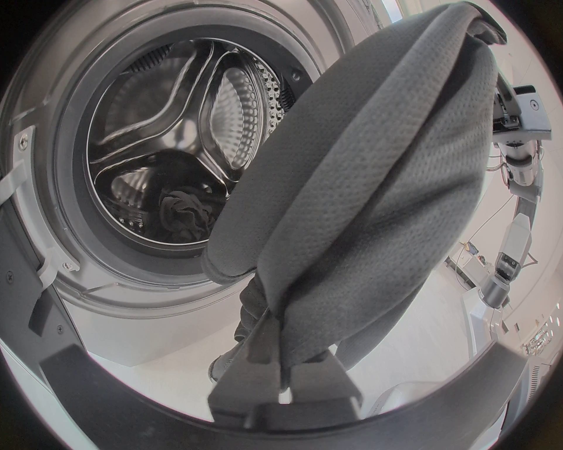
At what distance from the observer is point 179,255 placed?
0.711 feet

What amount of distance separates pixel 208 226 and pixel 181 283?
5.07 inches

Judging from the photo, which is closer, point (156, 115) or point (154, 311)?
point (154, 311)

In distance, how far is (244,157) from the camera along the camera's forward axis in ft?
1.542

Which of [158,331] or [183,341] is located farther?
[183,341]

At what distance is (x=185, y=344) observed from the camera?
0.301m

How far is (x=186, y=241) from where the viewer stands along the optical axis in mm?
246

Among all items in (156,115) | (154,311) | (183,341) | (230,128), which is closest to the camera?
(154,311)

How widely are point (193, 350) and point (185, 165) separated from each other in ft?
1.685

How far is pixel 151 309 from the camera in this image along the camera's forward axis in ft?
0.531

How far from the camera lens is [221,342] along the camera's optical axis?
14.58 inches

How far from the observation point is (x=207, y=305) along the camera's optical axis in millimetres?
250

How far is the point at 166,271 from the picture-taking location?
0.168 m

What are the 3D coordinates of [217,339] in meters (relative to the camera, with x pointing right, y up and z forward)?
(-0.193, -0.346, 0.370)

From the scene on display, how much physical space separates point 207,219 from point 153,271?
6.14 inches

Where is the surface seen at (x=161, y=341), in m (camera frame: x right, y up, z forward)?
(-0.250, -0.245, 0.216)

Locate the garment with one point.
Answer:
[363,175]

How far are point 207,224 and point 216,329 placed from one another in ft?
1.081
